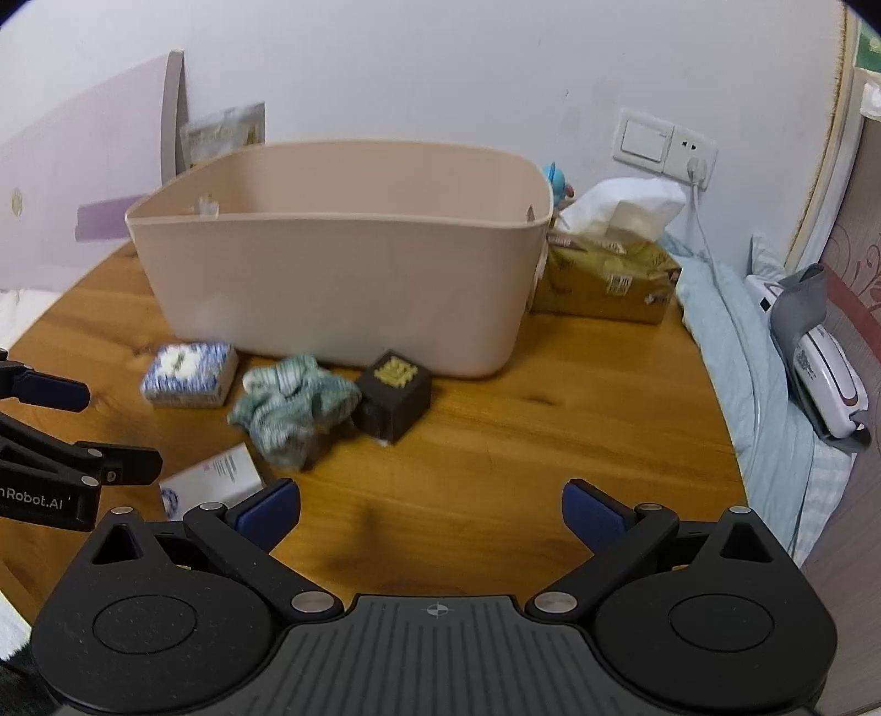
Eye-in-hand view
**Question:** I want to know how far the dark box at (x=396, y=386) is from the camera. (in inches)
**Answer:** The depth is 9.1 inches.

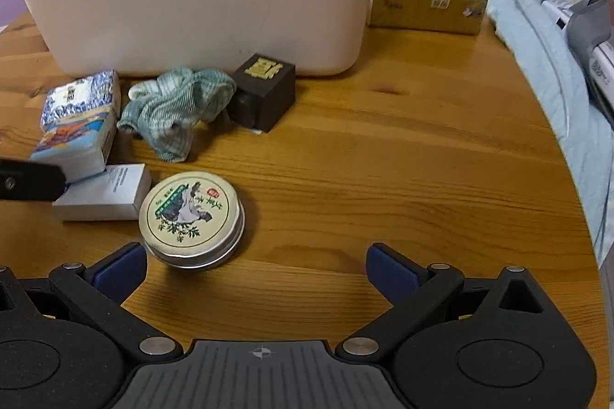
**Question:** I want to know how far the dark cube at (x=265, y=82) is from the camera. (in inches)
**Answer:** The depth is 8.4 inches.

